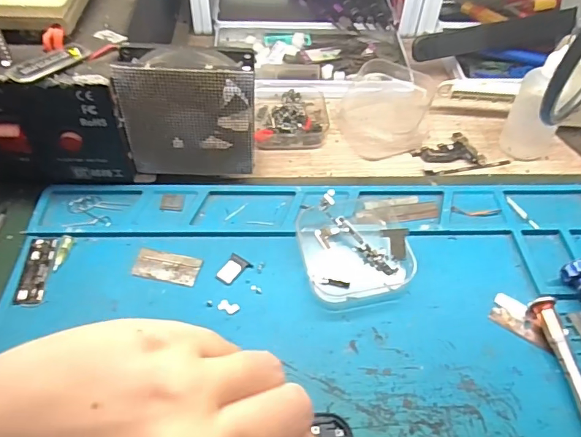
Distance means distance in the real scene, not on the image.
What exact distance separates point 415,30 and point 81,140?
0.33 meters

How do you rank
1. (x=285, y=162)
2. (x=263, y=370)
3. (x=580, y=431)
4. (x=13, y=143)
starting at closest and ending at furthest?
(x=263, y=370)
(x=580, y=431)
(x=13, y=143)
(x=285, y=162)

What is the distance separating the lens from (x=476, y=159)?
345mm

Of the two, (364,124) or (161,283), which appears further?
(364,124)

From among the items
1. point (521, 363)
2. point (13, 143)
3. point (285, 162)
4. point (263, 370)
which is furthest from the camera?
point (285, 162)

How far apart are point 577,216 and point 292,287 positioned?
0.20 meters

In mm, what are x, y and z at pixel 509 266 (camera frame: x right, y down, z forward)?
(136, 29, 282)

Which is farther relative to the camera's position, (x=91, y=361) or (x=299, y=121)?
(x=299, y=121)

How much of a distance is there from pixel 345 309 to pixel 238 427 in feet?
0.42

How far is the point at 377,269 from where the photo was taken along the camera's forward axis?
10.77 inches

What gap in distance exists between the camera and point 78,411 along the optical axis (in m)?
0.13

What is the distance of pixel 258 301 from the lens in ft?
0.85

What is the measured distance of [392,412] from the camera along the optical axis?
0.734 feet

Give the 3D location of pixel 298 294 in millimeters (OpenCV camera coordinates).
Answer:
(4, 44, 263)

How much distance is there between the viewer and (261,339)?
9.67 inches

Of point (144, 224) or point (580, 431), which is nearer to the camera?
point (580, 431)

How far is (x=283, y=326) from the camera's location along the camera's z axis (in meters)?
0.25

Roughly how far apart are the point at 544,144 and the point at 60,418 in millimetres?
359

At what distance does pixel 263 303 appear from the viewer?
0.26 metres

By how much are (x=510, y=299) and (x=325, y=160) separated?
158mm

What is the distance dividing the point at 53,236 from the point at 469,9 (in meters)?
0.43

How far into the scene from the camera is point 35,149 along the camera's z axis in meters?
0.28

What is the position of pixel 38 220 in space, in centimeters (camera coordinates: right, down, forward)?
(-15.9, 0.1, 28.7)
